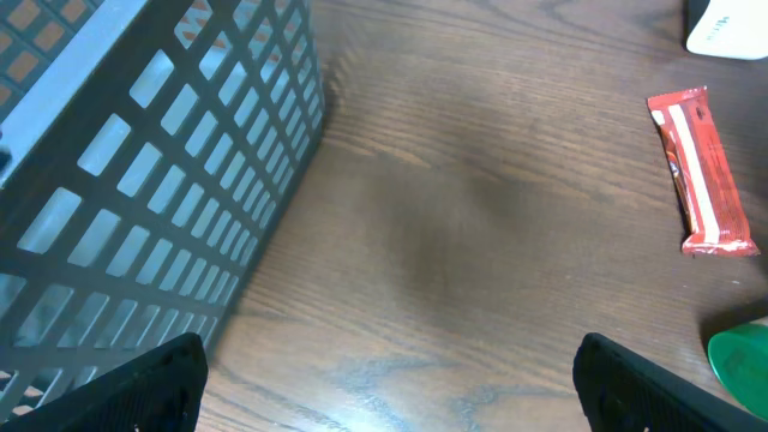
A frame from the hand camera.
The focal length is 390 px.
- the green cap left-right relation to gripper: Right.
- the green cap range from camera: 12.0 in.
